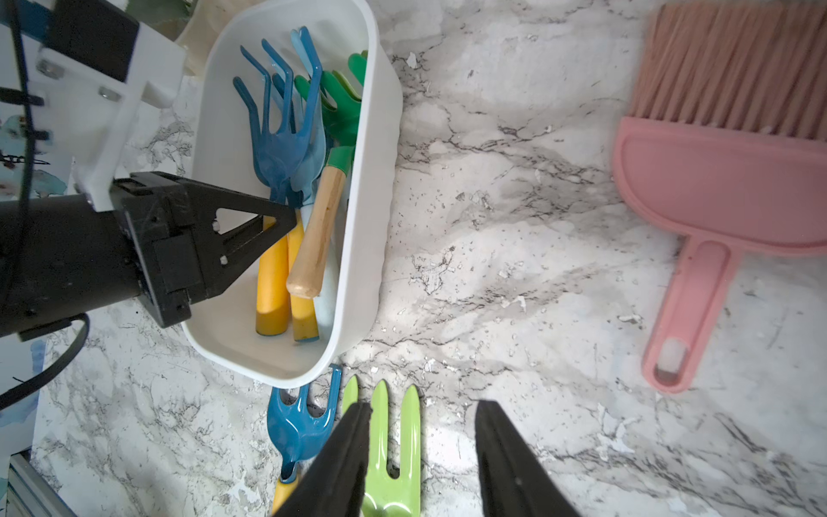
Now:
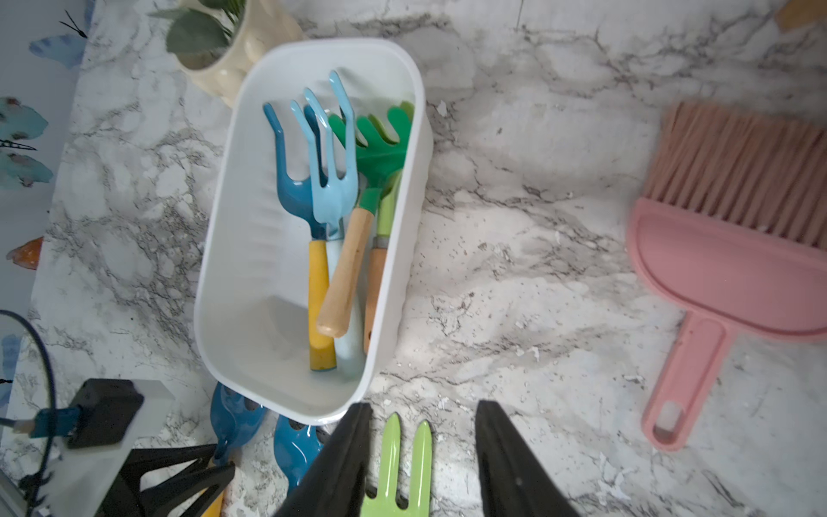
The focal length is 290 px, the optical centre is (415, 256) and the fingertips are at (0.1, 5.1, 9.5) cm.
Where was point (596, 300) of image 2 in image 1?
[583, 238]
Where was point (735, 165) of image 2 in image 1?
[729, 64]
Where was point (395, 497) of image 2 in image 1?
[387, 467]
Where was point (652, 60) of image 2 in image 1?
out of view
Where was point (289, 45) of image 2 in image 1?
[250, 10]
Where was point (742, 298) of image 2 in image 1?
[747, 213]
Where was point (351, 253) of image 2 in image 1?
[321, 211]
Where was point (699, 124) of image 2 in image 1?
[684, 25]
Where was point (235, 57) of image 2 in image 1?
[197, 28]
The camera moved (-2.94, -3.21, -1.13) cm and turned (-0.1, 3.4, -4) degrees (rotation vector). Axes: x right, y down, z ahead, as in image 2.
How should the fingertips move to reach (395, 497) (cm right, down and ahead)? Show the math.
Same point in image 1: (387, 467)
Lens distortion: small
Corrected for the turn = (387, 467) rotated by (0.1, -3.4, 4) degrees = (355, 465)
Shift in x = 355 - 395 = -40 px
Pixels from centre = 355 - 415 = -60 px
Depth = (focal length * move right - pixels from centre * move ahead) / shift = (290 * (-2.94) - (-60) * (-1.13)) / (-40) = (-852.6 - 67.8) / (-40) = -920.4 / (-40) = 23.0 cm
Right of the camera ~ -1.6 cm
Down from the camera ~ 17.9 cm
Offset = (right, down, depth) - fingertips = (-1.6, 17.9, 23.0) - (0.1, 5.1, 9.5) = (-1.7, 12.8, 13.5) cm
Would closing now pinch that exact spot? no
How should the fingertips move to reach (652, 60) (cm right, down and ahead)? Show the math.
Same point in image 1: out of view, so can't triangulate
Depth ~ 19.8 cm
Right of the camera ~ 16.3 cm
Down from the camera ~ -12.5 cm
Offset = (right, down, depth) - fingertips = (16.3, -12.5, 19.8) - (0.1, 5.1, 9.5) = (16.2, -17.6, 10.3) cm
Would closing now pinch that exact spot? no
